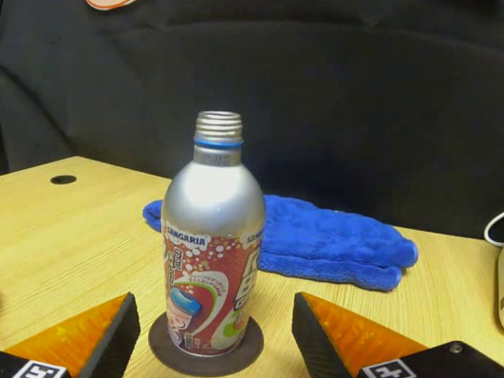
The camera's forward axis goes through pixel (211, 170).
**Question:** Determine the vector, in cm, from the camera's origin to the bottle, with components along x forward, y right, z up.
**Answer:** (14.1, 0.0, -3.1)

